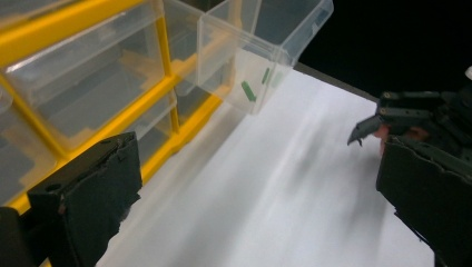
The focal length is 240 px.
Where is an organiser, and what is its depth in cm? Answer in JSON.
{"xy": [77, 80], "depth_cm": 16.3}
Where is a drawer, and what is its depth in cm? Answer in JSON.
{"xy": [27, 158], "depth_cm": 15.7}
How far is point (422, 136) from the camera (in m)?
0.26
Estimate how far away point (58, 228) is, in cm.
5.6
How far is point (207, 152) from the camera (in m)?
0.34
